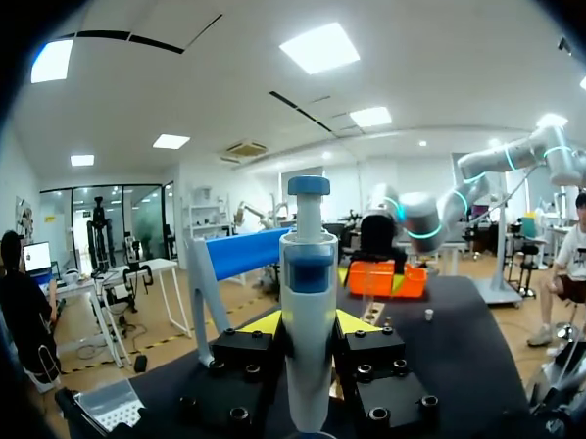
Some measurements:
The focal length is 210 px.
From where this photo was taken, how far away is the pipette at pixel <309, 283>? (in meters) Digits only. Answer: 0.078
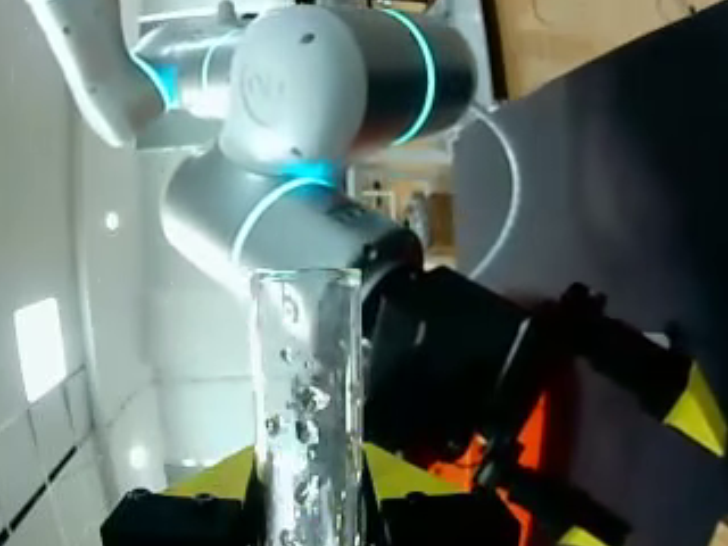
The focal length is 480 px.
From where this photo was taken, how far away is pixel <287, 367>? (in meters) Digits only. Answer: 0.094
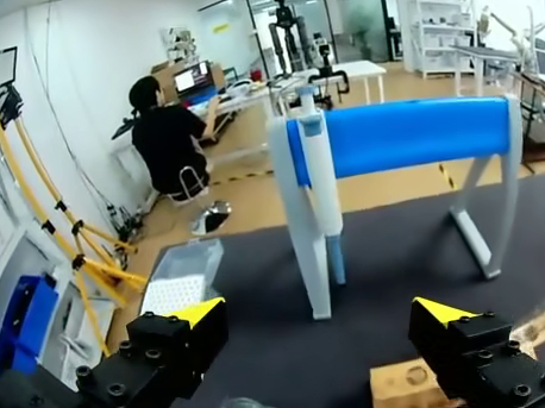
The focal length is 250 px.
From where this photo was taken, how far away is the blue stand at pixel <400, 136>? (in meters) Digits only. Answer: 0.224
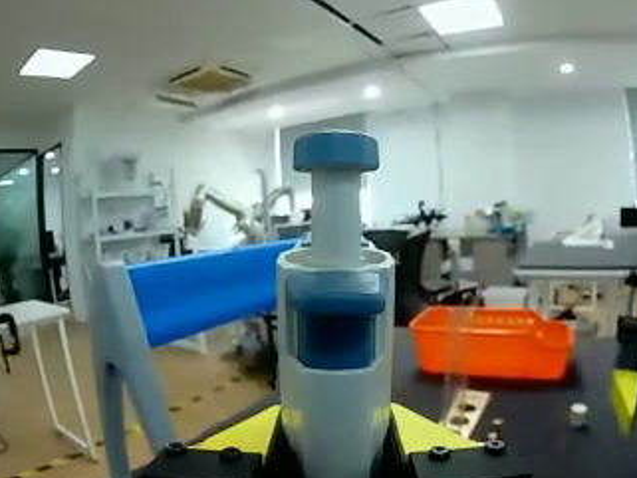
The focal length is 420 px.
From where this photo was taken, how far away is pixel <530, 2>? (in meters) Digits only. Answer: 2.628
